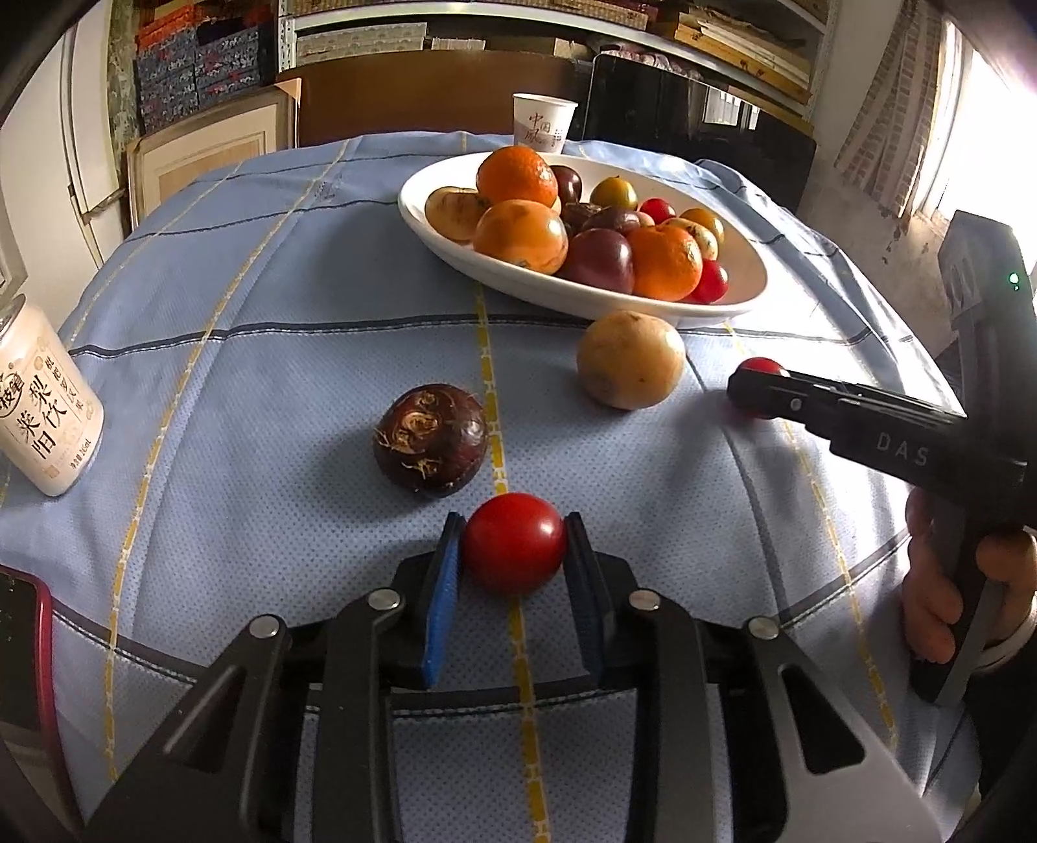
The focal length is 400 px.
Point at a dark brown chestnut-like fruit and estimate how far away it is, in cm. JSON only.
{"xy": [431, 439], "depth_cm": 12.6}
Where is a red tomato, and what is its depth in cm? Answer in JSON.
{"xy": [512, 542], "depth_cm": 10.5}
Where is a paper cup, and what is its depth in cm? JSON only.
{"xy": [543, 124], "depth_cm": 33.7}
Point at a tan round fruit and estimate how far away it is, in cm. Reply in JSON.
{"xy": [630, 360], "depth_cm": 14.4}
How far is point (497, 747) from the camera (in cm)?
8.9
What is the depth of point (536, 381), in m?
0.174
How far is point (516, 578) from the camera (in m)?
0.106
